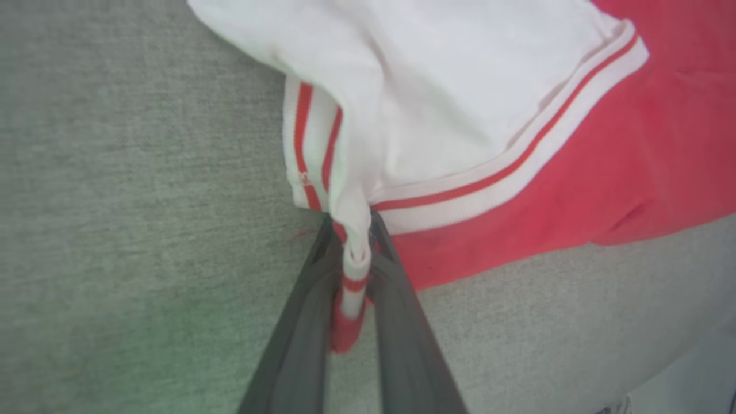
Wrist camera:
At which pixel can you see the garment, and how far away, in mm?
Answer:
448,115, 98 millimeters
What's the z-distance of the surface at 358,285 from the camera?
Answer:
76 millimeters
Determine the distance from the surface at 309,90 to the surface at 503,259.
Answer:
101 millimeters
